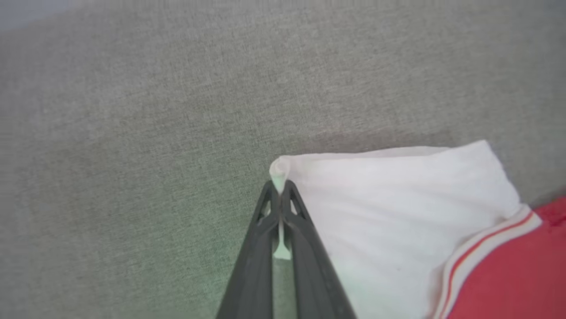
Check: the white sleeve located at 398,212 nearer than 7 cm to camera? Yes or no? no
Depth of point 447,134 from the viewer (cm)? 14.4 cm
In this picture, how far from the camera is point 188,262 (cm)? 13.4 cm
What is the distance between the white sleeve located at 398,212 and point 479,173, measured point to point (cm)? 6.1 cm
What depth does the camera see point 81,33 at (cm)? 14.1 cm
